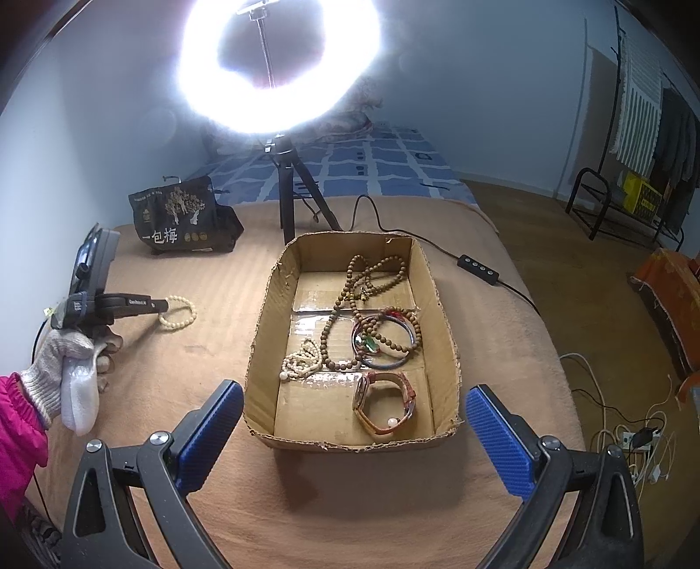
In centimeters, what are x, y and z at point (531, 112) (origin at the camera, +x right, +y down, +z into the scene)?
(113.7, -121.6, 109.3)

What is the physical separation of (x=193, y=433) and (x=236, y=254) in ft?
1.37

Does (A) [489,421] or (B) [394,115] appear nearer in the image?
(A) [489,421]

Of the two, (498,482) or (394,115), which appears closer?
(498,482)

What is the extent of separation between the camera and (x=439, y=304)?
26.5cm

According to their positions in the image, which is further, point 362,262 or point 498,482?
point 362,262

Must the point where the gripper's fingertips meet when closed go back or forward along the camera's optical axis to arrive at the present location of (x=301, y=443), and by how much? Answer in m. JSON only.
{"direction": "forward", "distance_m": 0.041}

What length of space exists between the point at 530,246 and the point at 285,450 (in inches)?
50.48

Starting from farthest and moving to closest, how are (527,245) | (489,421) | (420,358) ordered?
(527,245) > (420,358) > (489,421)

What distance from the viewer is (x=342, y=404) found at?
25.1 cm

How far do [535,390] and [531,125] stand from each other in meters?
1.81

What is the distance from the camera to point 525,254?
100.9cm

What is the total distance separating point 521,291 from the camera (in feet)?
1.20

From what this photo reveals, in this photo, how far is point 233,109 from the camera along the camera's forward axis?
0.27 meters

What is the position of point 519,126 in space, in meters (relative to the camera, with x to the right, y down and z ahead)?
(1.068, -1.137, 1.190)

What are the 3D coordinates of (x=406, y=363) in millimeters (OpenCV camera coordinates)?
(58, 64, 283)

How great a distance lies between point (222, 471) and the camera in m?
0.20

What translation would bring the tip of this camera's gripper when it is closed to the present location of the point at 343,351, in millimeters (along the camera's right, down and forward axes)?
(-11, 16, 167)

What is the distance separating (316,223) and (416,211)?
0.20 m

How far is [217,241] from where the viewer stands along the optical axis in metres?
0.42

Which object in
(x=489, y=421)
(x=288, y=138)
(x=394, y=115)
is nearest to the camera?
(x=489, y=421)

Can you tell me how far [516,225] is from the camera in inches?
46.19

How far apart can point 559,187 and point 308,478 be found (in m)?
2.24

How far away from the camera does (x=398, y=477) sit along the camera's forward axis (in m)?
0.21

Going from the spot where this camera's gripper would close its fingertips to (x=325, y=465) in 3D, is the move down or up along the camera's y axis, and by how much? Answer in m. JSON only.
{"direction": "down", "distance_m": 0.111}

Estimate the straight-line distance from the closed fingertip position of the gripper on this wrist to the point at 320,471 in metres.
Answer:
0.14
